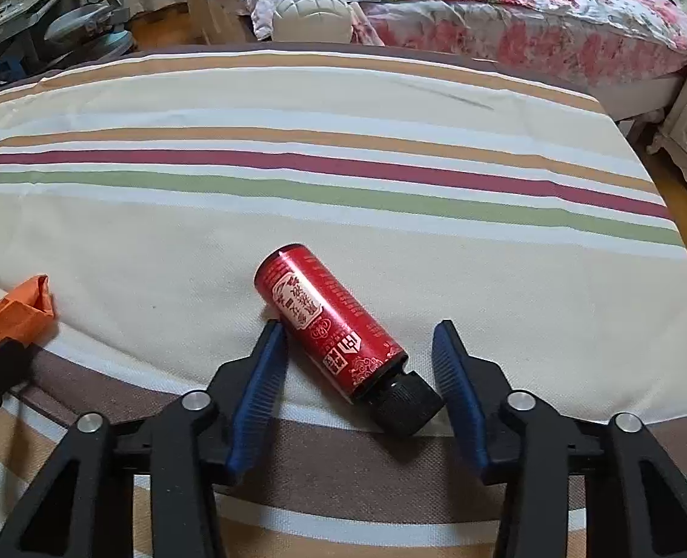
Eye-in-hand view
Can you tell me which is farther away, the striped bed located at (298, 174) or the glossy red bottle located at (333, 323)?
striped bed
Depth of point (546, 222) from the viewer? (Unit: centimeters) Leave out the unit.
15.7
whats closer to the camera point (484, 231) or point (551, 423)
point (551, 423)
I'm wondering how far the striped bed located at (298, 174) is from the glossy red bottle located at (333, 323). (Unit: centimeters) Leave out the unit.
9.0
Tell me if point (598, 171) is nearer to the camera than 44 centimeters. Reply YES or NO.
YES
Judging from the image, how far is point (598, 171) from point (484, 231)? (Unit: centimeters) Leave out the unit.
10.1
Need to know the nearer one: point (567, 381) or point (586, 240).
point (567, 381)
